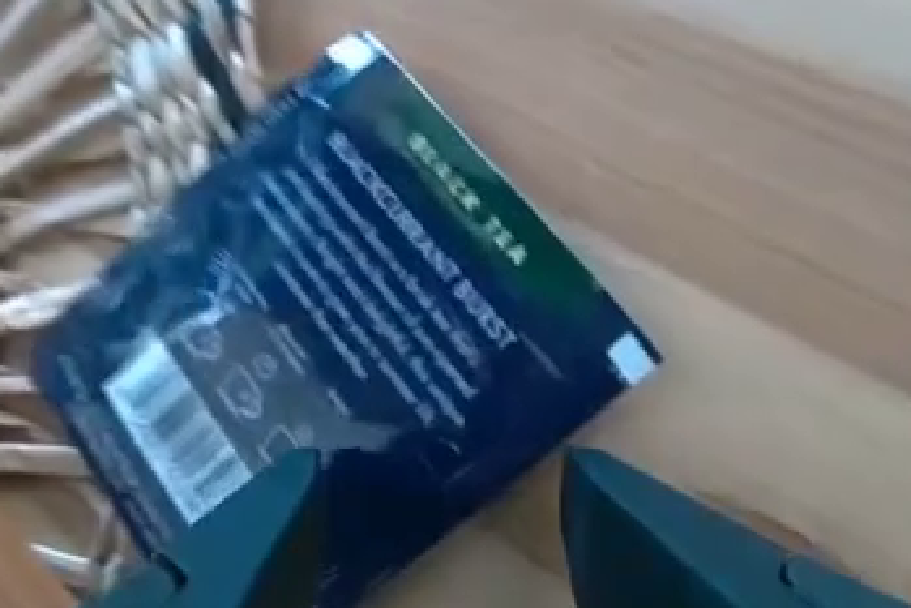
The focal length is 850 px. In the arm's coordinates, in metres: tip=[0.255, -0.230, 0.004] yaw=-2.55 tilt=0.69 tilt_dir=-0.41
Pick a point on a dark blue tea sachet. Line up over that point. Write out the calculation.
Dark blue tea sachet: at (338, 311)
Where the gripper would land: (467, 483)
Error right in the image ≈ -0.017 m
Error up in the image ≈ 0.023 m
Image right, in the arm's axes = (cos(yaw), sin(yaw)) = (cos(-2.55), sin(-2.55)) = (-0.830, -0.558)
Image up, in the arm's axes = (-sin(yaw), cos(yaw)) = (0.558, -0.830)
Move = error right × image right + error up × image up = -0.017 × (-0.830, -0.558) + 0.023 × (0.558, -0.830) = (0.027, -0.010) m
Target = tip + move = (0.255, -0.230) + (0.027, -0.010) = (0.282, -0.240) m
Distance to move = √(0.027² + (-0.010)²) = 0.029 m
Lined up before moving (within 0.02 m)? 0.029 ≥ 0.02, so no
